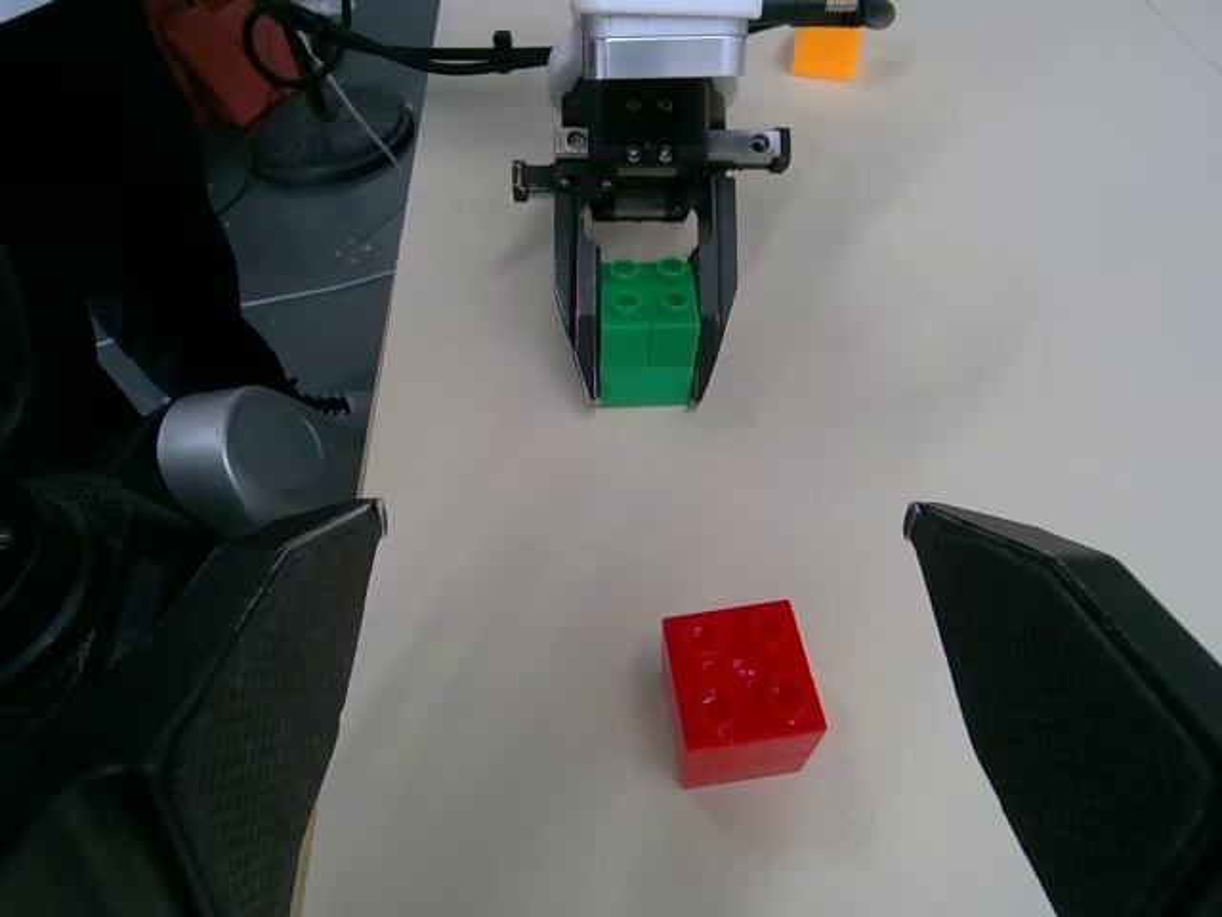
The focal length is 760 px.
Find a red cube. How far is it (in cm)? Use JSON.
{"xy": [745, 690], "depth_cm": 15.6}
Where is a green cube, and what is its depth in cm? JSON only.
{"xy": [646, 329], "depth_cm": 22.1}
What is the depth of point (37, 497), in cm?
29.3
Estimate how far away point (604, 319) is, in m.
0.222
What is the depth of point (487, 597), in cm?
21.3
